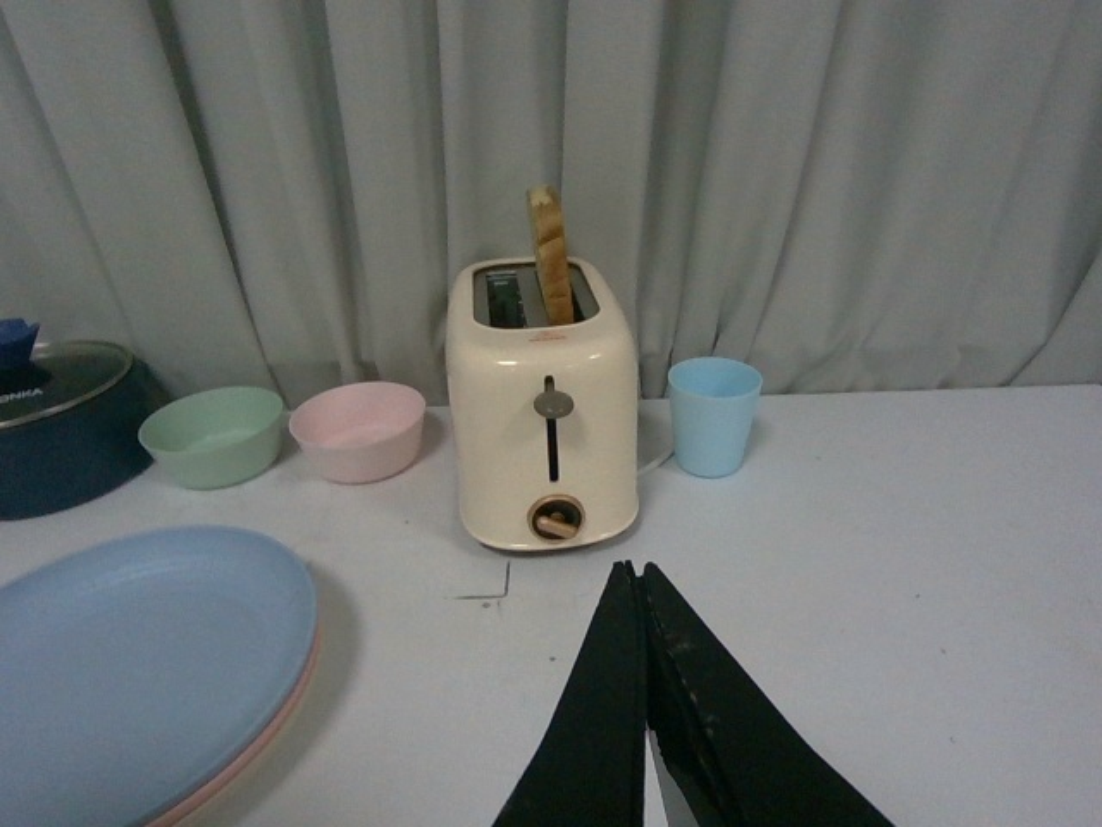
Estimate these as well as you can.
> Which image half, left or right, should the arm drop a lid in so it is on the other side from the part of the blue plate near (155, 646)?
right
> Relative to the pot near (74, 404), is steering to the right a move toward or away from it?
away from
